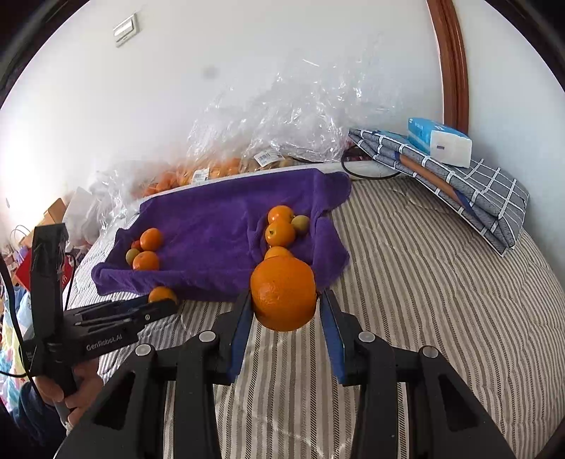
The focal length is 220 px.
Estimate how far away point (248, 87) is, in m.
0.397
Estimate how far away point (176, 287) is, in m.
0.212
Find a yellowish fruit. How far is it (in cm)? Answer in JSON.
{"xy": [301, 222], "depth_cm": 25.0}
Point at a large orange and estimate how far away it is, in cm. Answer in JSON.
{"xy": [283, 286], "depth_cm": 11.0}
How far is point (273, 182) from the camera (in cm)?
34.1
